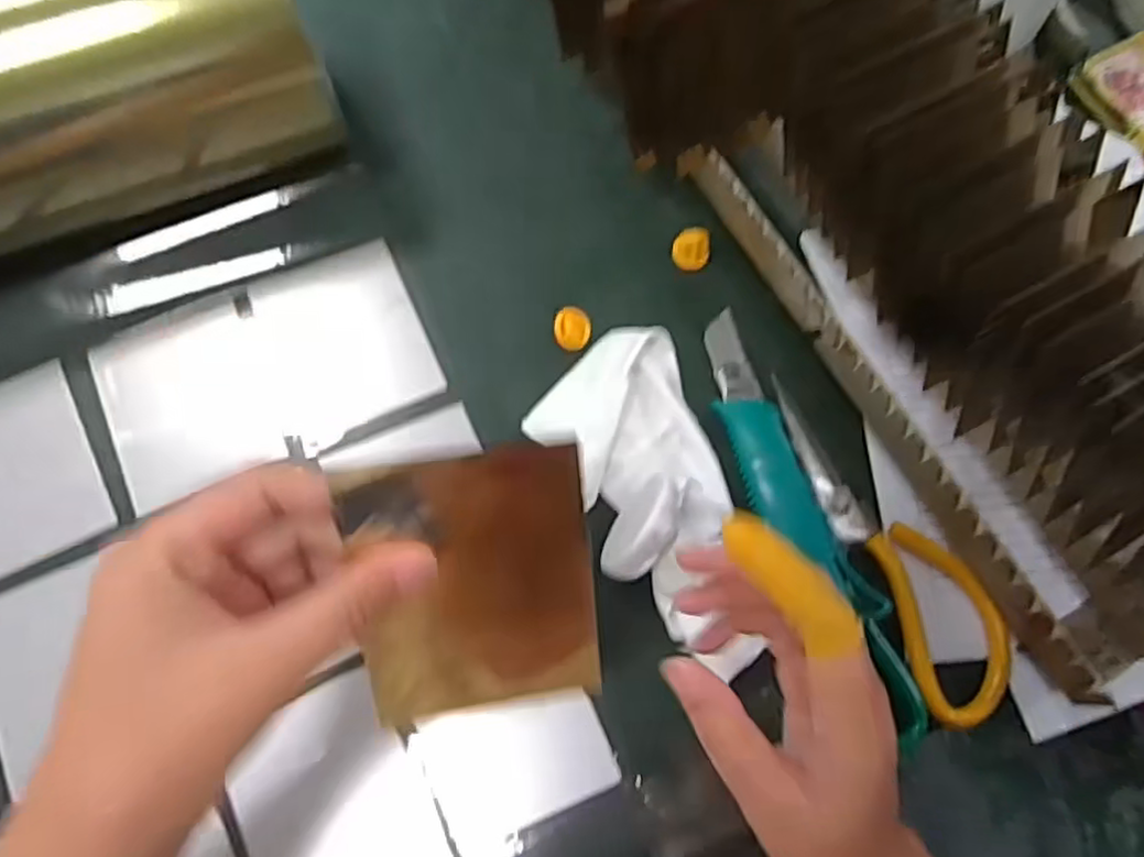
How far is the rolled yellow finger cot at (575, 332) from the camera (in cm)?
39.5
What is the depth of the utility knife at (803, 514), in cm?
36.4
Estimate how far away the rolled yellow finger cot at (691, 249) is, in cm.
41.0
